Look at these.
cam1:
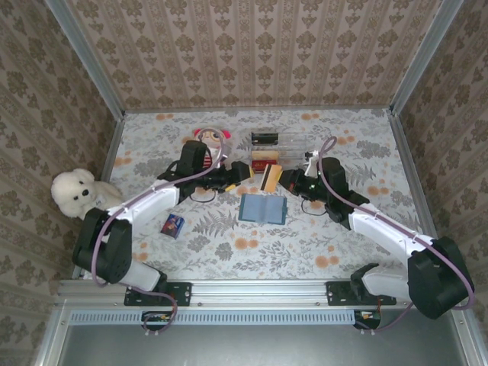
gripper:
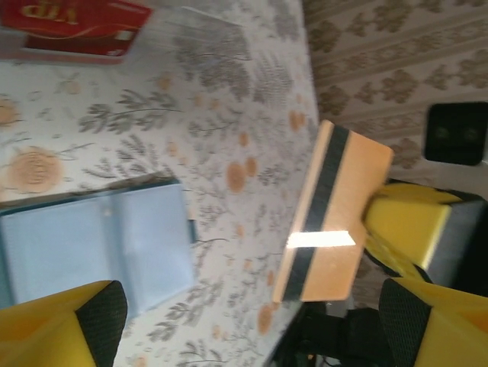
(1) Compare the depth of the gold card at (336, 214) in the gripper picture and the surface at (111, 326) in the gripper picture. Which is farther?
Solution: the gold card at (336, 214) in the gripper picture
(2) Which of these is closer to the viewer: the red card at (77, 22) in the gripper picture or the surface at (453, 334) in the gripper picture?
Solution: the surface at (453, 334) in the gripper picture
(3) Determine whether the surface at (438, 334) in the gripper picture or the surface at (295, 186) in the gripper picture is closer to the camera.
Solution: the surface at (438, 334) in the gripper picture
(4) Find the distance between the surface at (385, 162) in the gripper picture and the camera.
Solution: 15.2 centimetres
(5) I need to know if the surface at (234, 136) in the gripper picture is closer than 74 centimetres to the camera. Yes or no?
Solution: yes
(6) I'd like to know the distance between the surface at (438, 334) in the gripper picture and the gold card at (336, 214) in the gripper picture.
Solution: 8.0 centimetres
